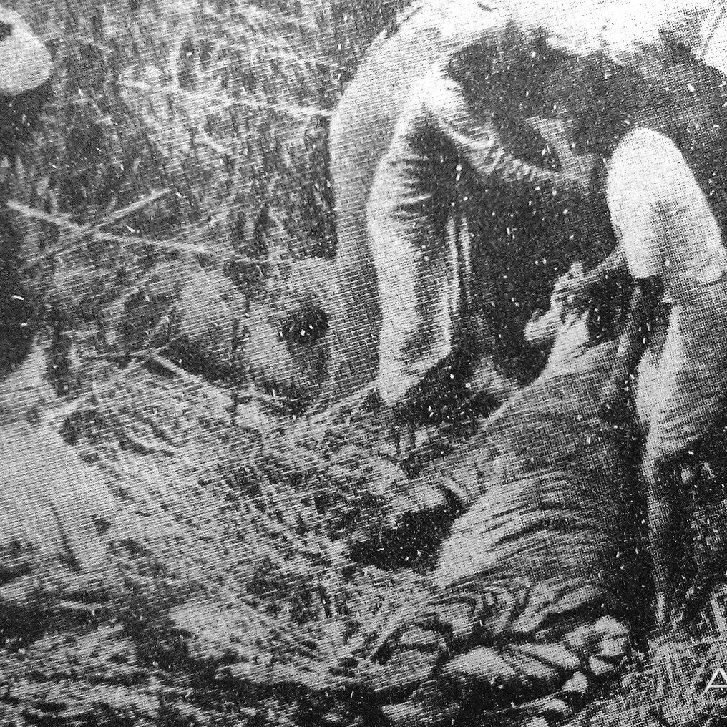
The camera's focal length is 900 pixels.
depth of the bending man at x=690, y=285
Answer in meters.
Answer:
roughly 2.43 m
